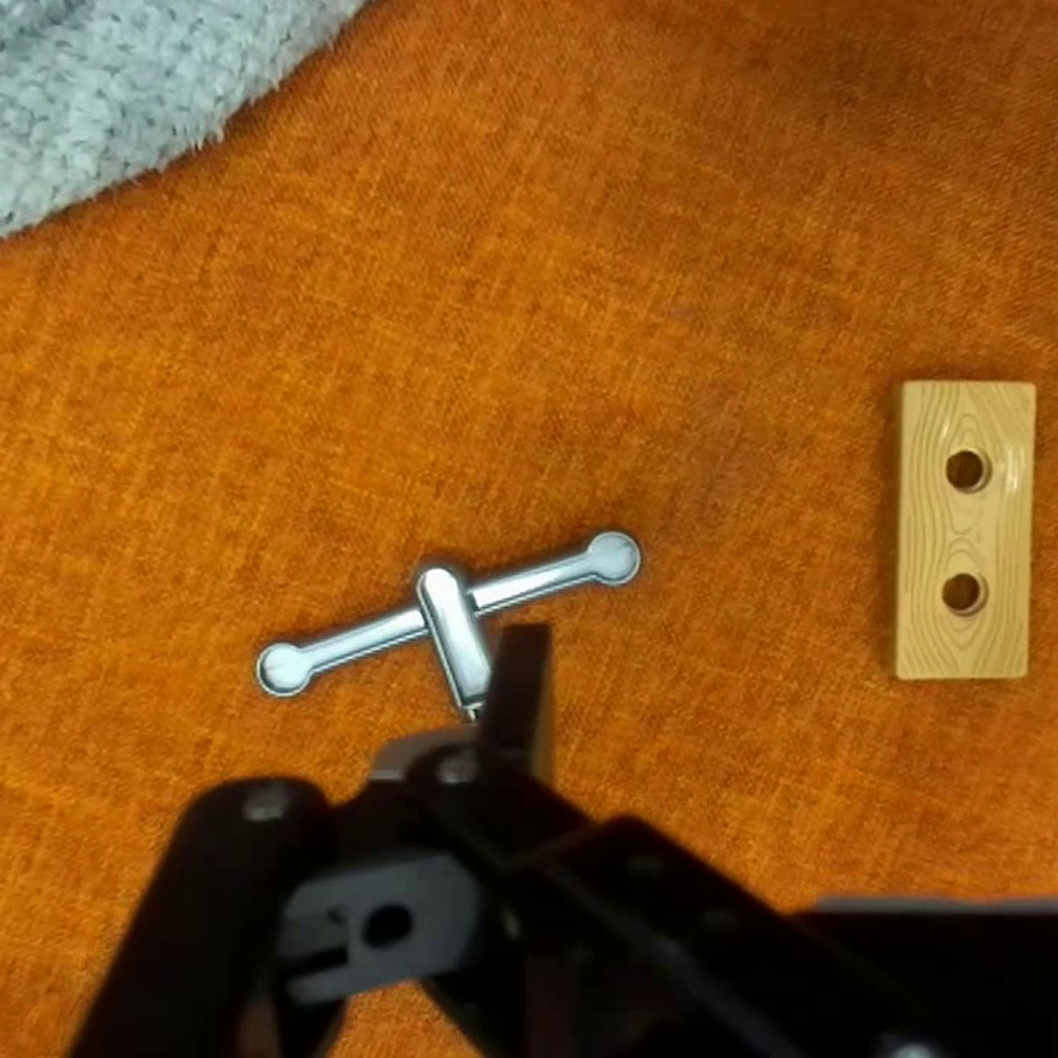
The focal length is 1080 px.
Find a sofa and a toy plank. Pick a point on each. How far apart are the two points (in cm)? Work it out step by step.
Sofa: at (741, 338), depth ~ 32.0 cm
Toy plank: at (966, 532), depth ~ 31.4 cm
Offset in the image plane ~ 8.7 cm
Depth offset = 32.0 - 31.4 = 0.6 cm
Distance = sqrt(offset in the image plane**2 + depth offset**2) = sqrt(8.7**2 + 0.6**2) = 8.7 cm
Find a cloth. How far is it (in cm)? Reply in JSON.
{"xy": [22, 118], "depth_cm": 28.1}
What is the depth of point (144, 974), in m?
0.085
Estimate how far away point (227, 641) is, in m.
0.322
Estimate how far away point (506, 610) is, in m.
0.321
